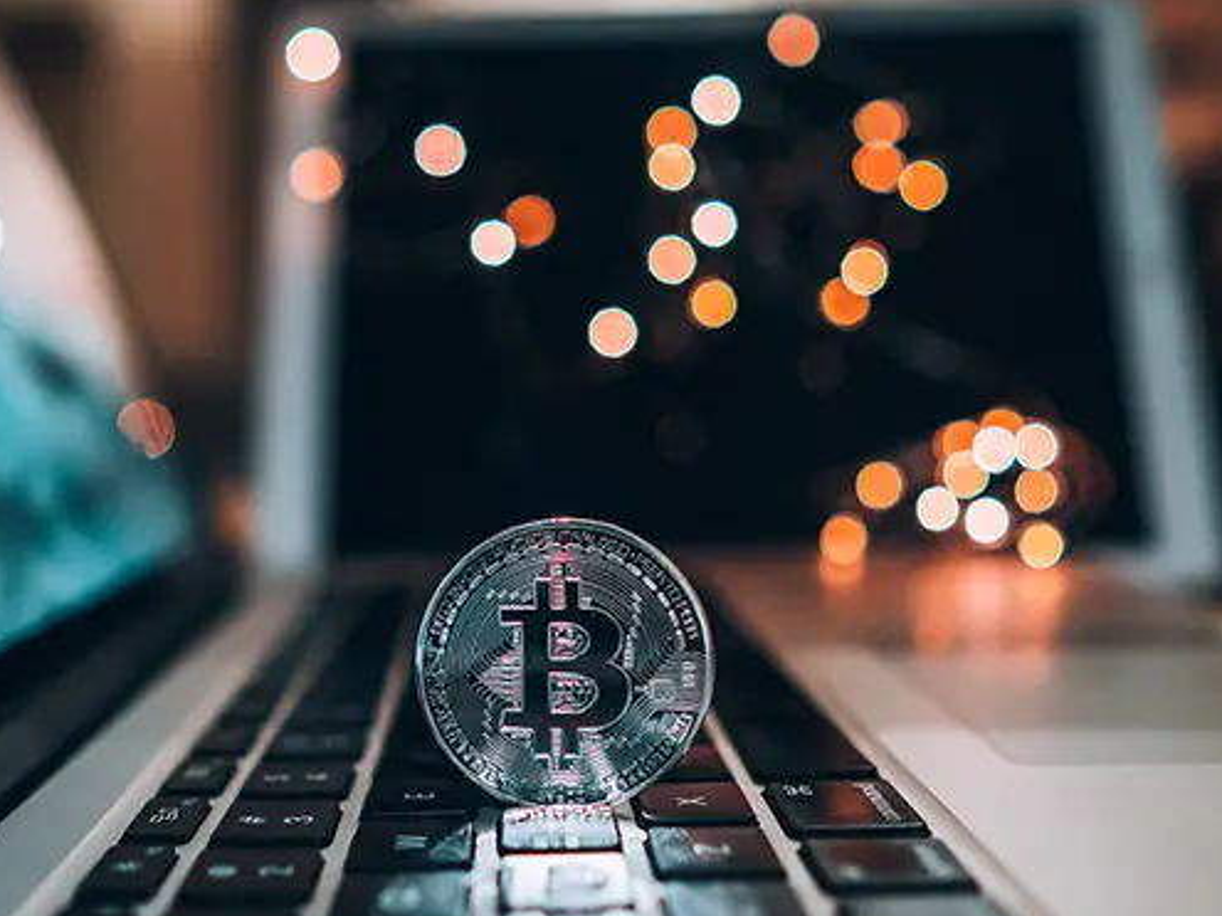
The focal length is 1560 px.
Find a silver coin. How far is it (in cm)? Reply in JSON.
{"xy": [564, 665], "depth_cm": 22.5}
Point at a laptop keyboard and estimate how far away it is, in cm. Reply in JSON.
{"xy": [532, 877], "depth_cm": 18.7}
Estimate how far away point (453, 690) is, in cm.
22.4
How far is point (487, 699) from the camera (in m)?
0.225
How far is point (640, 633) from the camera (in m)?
0.226
